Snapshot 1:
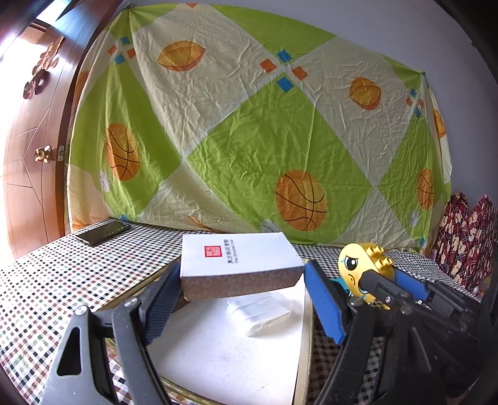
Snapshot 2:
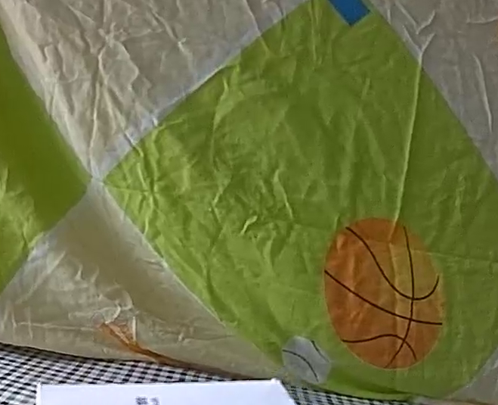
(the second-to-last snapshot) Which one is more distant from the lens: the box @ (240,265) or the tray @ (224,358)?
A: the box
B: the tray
B
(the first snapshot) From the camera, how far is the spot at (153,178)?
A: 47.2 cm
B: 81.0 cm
A
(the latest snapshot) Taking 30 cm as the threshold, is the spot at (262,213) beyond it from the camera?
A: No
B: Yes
B
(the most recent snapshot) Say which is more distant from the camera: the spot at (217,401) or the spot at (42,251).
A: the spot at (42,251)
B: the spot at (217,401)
A
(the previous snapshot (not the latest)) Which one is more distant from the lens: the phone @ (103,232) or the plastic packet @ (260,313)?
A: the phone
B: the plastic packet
A
